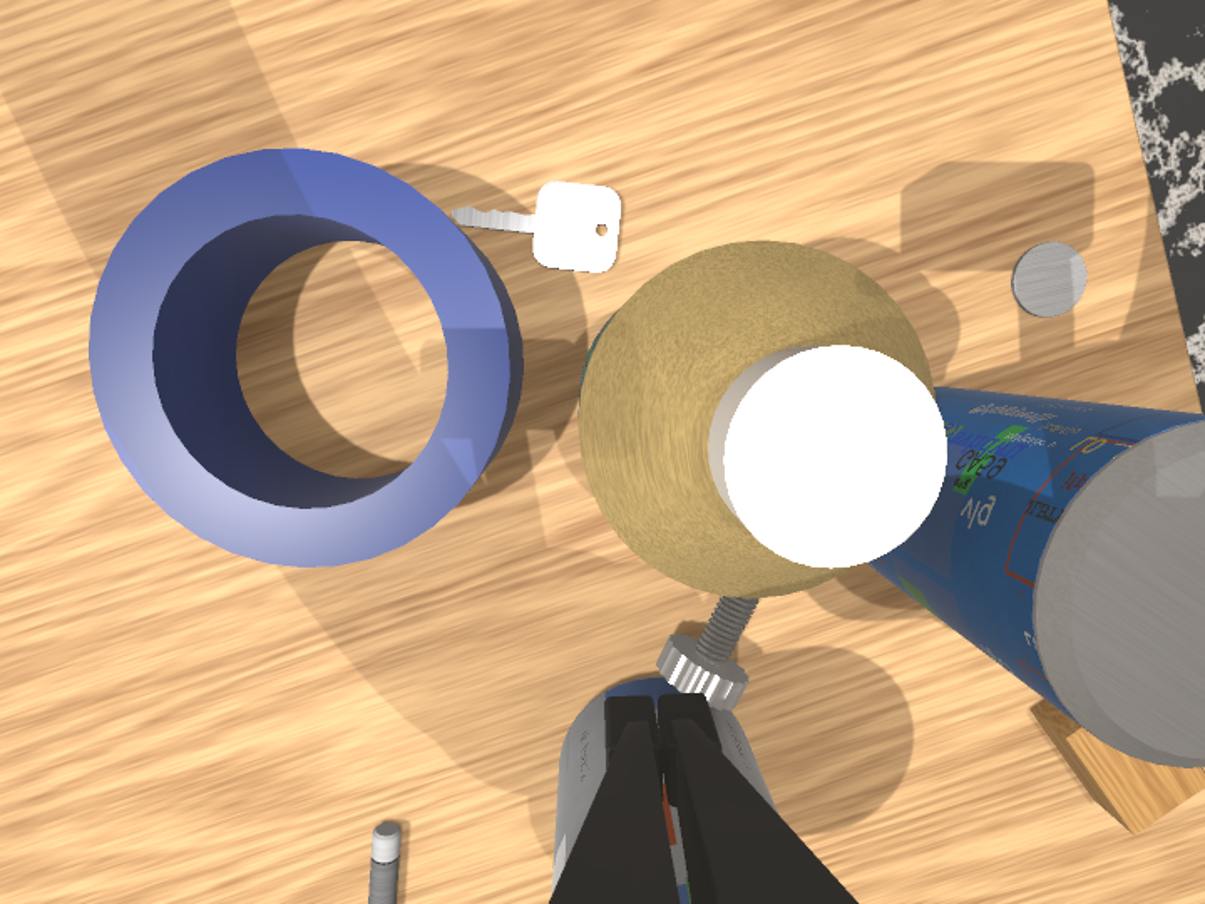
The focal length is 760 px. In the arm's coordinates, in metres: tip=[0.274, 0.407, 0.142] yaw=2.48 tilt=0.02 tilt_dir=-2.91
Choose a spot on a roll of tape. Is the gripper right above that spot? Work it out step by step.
Roll of tape: at (191, 367)
Where the gripper would land: (629, 585)
Error right in the picture ≈ -0.123 m
Error up in the picture ≈ 0.079 m
Picture right, in the arm's axes = (cos(yaw), sin(yaw)) = (cos(2.48), sin(2.48)) = (-0.789, 0.614)
Picture up, in the arm's axes = (-sin(yaw), cos(yaw)) = (-0.614, -0.789)
Move = error right × picture right + error up × picture up = -0.123 × (-0.789, 0.614) + 0.079 × (-0.614, -0.789) = (0.049, -0.138) m
Goal = tip + move = (0.274, 0.407) + (0.049, -0.138) = (0.323, 0.269) m
Distance to move = √(0.049² + (-0.138)²) = 0.146 m
Lined up (within 0.02 m)? 0.146 ≥ 0.02, so no
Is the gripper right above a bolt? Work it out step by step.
Bolt: at (710, 655)
Where the gripper would land: (629, 585)
Error right in the picture ≈ 0.024 m
Error up in the picture ≈ -0.018 m
Picture right, in the arm's axes = (cos(yaw), sin(yaw)) = (cos(2.48), sin(2.48)) = (-0.789, 0.614)
Picture up, in the arm's axes = (-sin(yaw), cos(yaw)) = (-0.614, -0.789)
Move = error right × picture right + error up × picture up = 0.024 × (-0.789, 0.614) + (-0.018) × (-0.614, -0.789) = (-0.008, 0.029) m
Goal = tip + move = (0.274, 0.407) + (-0.008, 0.029) = (0.266, 0.436) m
Distance to move = √((-0.008)² + 0.029²) = 0.030 m
Lined up (within 0.02 m)? 0.030 ≥ 0.02, so no
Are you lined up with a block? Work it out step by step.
Block: at (1118, 774)
Where the gripper would land: (629, 585)
Error right in the picture ≈ 0.156 m
Error up in the picture ≈ -0.064 m
Picture right, in the arm's axes = (cos(yaw), sin(yaw)) = (cos(2.48), sin(2.48)) = (-0.789, 0.614)
Picture up, in the arm's axes = (-sin(yaw), cos(yaw)) = (-0.614, -0.789)
Move = error right × picture right + error up × picture up = 0.156 × (-0.789, 0.614) + (-0.064) × (-0.614, -0.789) = (-0.084, 0.146) m
Goal = tip + move = (0.274, 0.407) + (-0.084, 0.146) = (0.190, 0.553) m
Distance to move = √((-0.084)² + 0.146²) = 0.168 m
Lined up (within 0.02 m)? 0.168 ≥ 0.02, so no
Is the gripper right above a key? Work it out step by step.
Key: at (561, 225)
Where the gripper would land: (629, 585)
Error right in the picture ≈ -0.017 m
Error up in the picture ≈ 0.118 m
Picture right, in the arm's axes = (cos(yaw), sin(yaw)) = (cos(2.48), sin(2.48)) = (-0.789, 0.614)
Picture up, in the arm's axes = (-sin(yaw), cos(yaw)) = (-0.614, -0.789)
Move = error right × picture right + error up × picture up = -0.017 × (-0.789, 0.614) + 0.118 × (-0.614, -0.789) = (-0.059, -0.104) m
Goal = tip + move = (0.274, 0.407) + (-0.059, -0.104) = (0.215, 0.303) m
Distance to move = √((-0.059)² + (-0.104)²) = 0.120 m
Lined up (within 0.02 m)? 0.120 ≥ 0.02, so no
